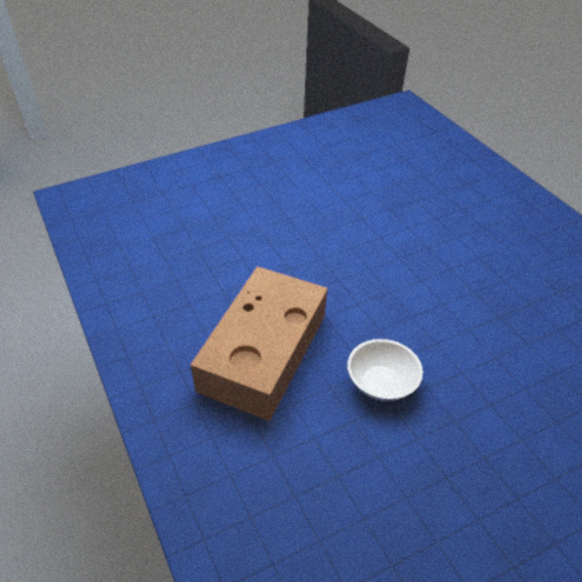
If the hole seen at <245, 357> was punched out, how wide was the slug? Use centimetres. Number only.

4.1

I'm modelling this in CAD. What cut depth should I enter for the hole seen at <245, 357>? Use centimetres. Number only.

1.2

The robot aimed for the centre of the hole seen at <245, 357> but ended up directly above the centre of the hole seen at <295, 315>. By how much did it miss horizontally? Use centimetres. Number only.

9.7

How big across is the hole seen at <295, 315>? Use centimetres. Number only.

3.1

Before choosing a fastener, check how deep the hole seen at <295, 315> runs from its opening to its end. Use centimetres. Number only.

1.2

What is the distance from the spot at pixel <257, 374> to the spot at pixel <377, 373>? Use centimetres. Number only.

17.6

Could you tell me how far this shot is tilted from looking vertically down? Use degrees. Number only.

45

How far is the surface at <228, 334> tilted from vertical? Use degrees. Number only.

90

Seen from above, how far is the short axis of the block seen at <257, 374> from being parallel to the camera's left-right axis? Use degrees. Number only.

22

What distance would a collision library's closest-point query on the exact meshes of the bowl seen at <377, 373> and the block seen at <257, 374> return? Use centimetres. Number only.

6.4

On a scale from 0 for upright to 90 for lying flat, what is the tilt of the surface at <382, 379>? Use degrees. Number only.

90

